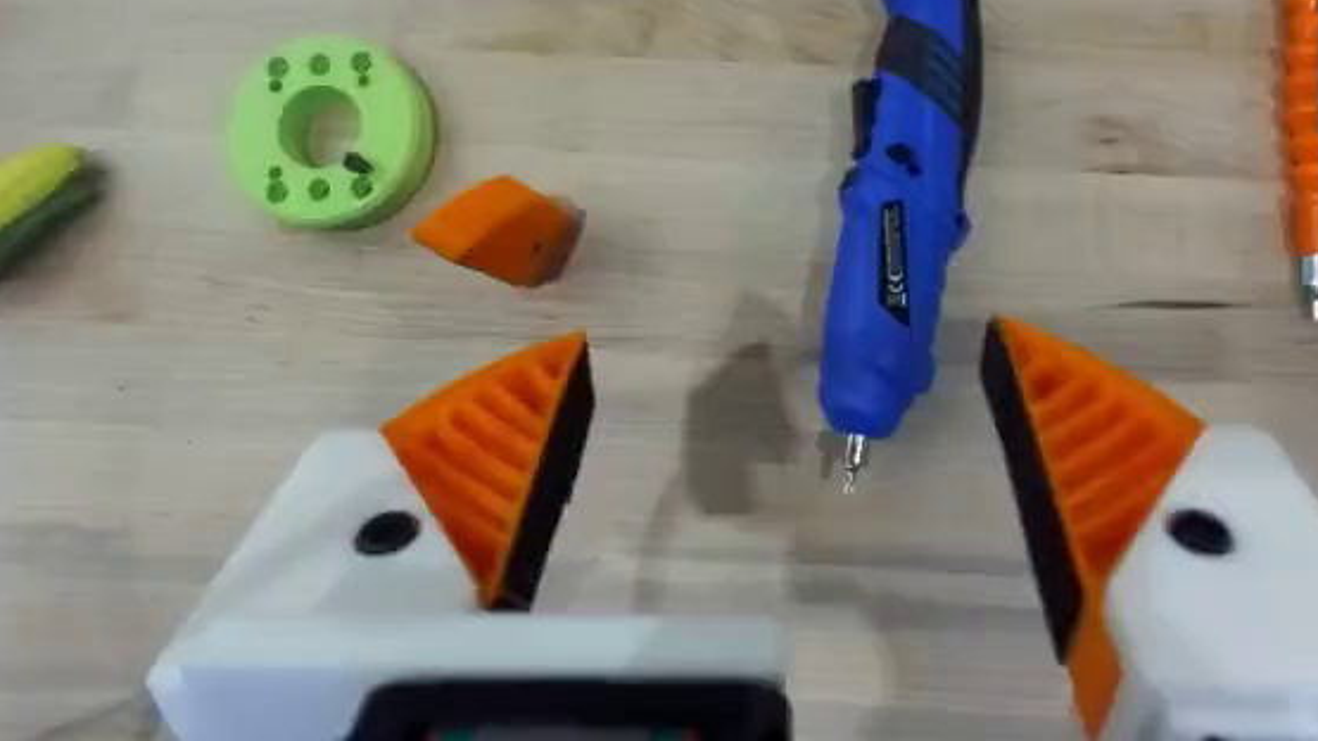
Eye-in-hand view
Would you mind estimating how wide the bright green disc is, in centimeters?

9 centimetres

The chunky blue powered screwdriver — depth, in centimeters?

35 centimetres

Calculate the distance from the bright green disc near (347, 193) to the chunky blue powered screwdriver near (903, 238). (in centimeters)

24 centimetres

